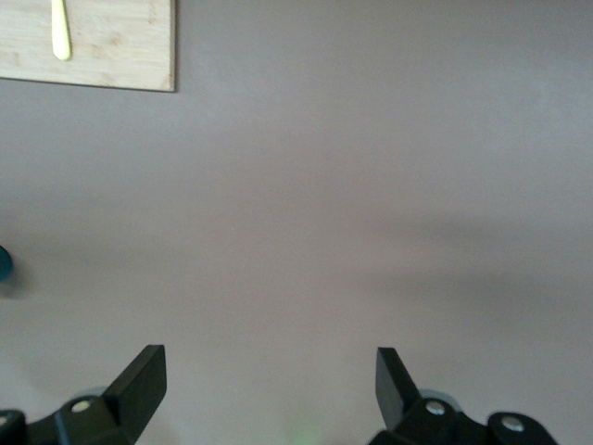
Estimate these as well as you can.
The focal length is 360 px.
**Pixel 342,247 is less than 30 cm from camera, true? (Y/N)**
N

**Estimate depth: the board located at 111,46. Use centimeters.**
The board located at 111,46 sits about 52.4 cm away.

**Pixel 33,152 — depth (centimeters)?**
Looks like 57.7 cm.

**How much distance lies between the board located at 111,46 and pixel 342,247, point to point (centimeters)?**
Best guess: 45.7 cm.

**Where along the depth axis is pixel 303,354, counting from the camera (centimeters)?**
Roughly 61.7 cm.

**Does the gap between the lens and pixel 31,30 exceed 20 cm? (Y/N)**
Y

